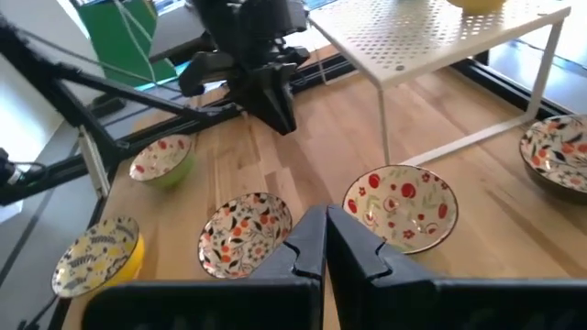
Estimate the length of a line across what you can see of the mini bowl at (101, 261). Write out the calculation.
Actual size ≈ 12.7 cm
Edges: (53, 274), (143, 240)
Size in the image = sqrt((143 - 53)^2 + (274 - 240)^2) = 96 px
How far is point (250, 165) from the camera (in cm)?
53.3
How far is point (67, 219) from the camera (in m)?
2.020
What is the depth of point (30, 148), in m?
2.826
